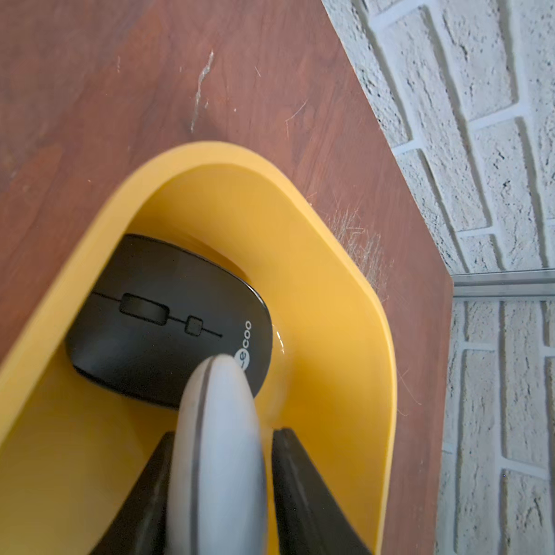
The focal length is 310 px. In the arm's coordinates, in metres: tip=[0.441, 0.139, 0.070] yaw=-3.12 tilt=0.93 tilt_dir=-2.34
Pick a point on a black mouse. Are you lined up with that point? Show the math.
Black mouse: at (168, 311)
Going straight down, the gripper lands at: (148, 411)
Error right in the picture ≈ -0.008 m, ignoring height (the point only appears right of the landing spot because of the viewpoint)
Error up in the picture ≈ 0.040 m
Picture right, in the arm's axes = (cos(yaw), sin(yaw)) = (cos(-3.12), sin(-3.12)) = (-1.000, -0.022)
Picture up, in the arm's axes = (-sin(yaw), cos(yaw)) = (0.022, -1.000)
Move = error right · picture right + error up · picture up = -0.008 · (-1.000, -0.022) + 0.040 · (0.022, -1.000) = (0.009, -0.040) m
Target = tip + move = (0.441, 0.139) + (0.009, -0.040) = (0.450, 0.099) m
Distance to move = √(0.009² + (-0.040)²) = 0.041 m
Lined up (within 0.02 m)? 0.041 ≥ 0.02, so no
